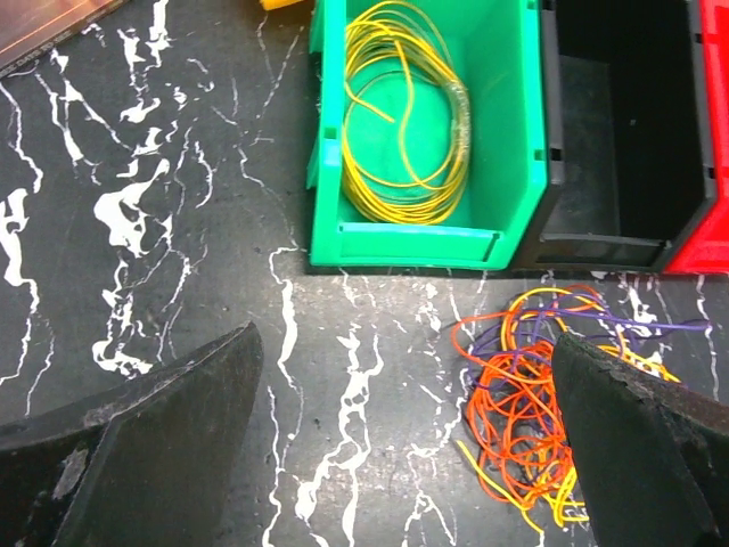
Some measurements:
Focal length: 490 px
Prompt: From the viewpoint of someone looking out from the camera, is the black bin at 629,198 on their right or left?
Response: right

Prompt: To group a napkin with the black bin at 629,198, which side of the photo, right or left, should it be placed on?
Response: right

